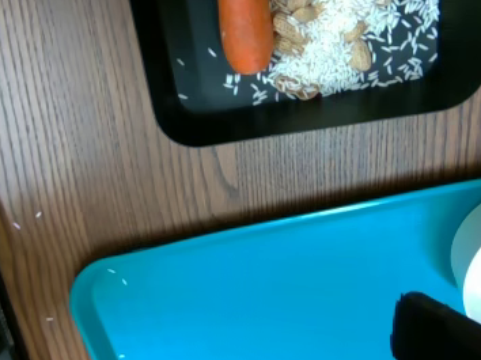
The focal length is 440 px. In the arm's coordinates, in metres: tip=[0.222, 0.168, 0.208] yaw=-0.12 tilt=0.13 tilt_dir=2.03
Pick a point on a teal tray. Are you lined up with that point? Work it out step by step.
Teal tray: at (245, 310)
Where the gripper would land: (207, 95)
Error right in the image: about 0.035 m
Error up in the image: about -0.173 m
Image right, in the arm's axes = (cos(yaw), sin(yaw)) = (cos(-0.12), sin(-0.12)) = (0.993, -0.120)
Image up, in the arm's axes = (-sin(yaw), cos(yaw)) = (0.120, 0.993)
Move = error right * image right + error up * image up = 0.035 * (0.993, -0.120) + (-0.173) * (0.120, 0.993) = (0.014, -0.176) m
Goal = tip + move = (0.222, 0.168) + (0.014, -0.176) = (0.236, -0.008) m
Length of the move = sqrt(0.014^2 + (-0.176)^2) = 0.177 m
Lined up (within 0.02 m)? 0.177 >= 0.02, so no
